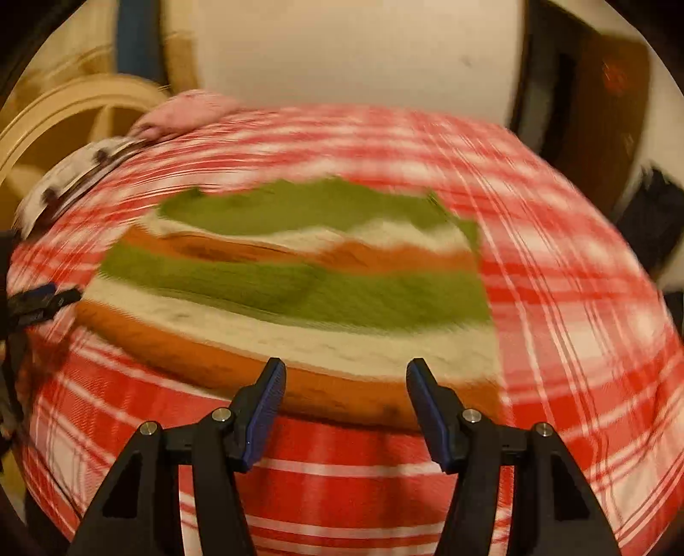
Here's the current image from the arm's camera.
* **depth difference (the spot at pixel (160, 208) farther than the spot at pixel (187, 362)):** 4.9 inches
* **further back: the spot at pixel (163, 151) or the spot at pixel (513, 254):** the spot at pixel (163, 151)
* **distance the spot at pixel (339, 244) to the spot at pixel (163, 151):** 33.2 inches
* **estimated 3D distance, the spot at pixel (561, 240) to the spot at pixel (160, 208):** 23.3 inches
